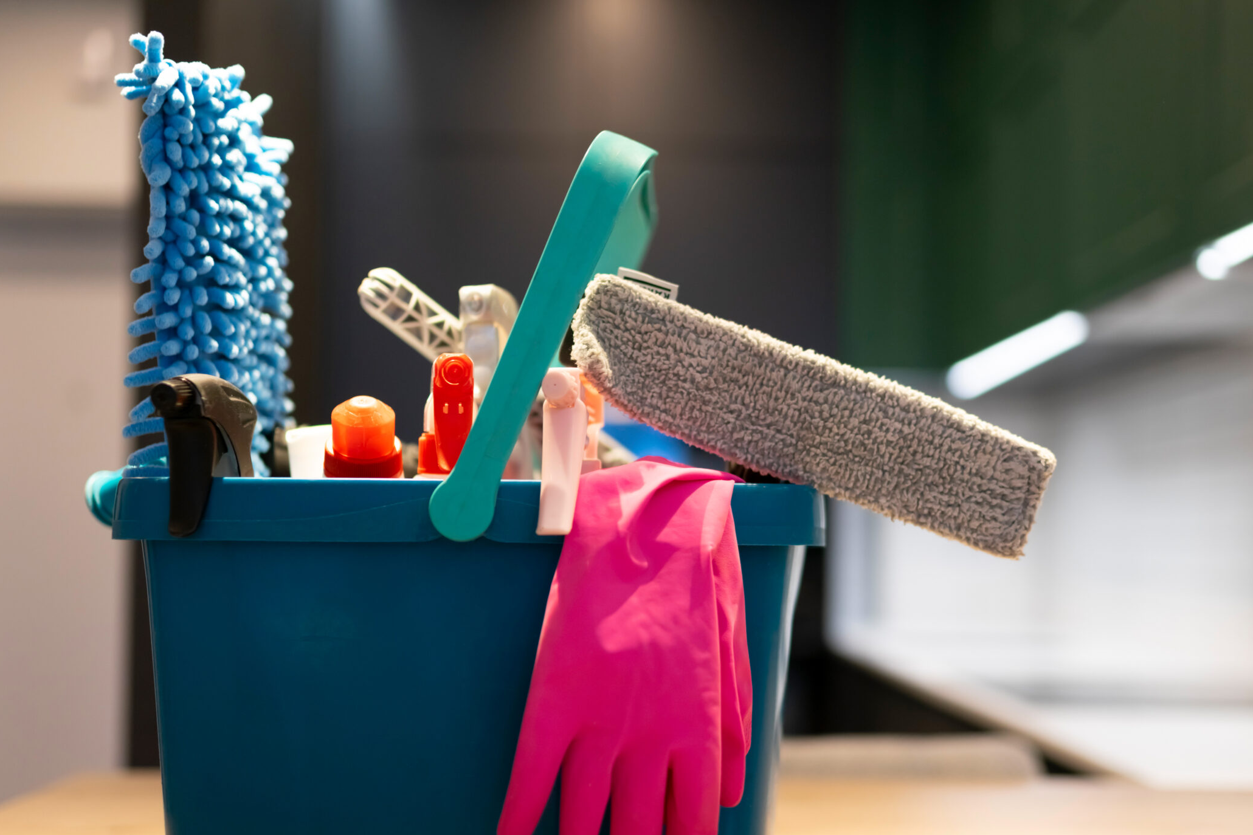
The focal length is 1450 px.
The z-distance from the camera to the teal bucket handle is 67.0 cm.
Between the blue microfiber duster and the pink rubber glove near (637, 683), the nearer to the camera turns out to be the pink rubber glove.
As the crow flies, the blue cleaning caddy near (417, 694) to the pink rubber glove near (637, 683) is 11.2 cm.
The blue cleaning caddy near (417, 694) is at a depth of 69.7 cm.
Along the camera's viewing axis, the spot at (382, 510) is 68.5 cm out.
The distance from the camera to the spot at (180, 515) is 67.7 cm.
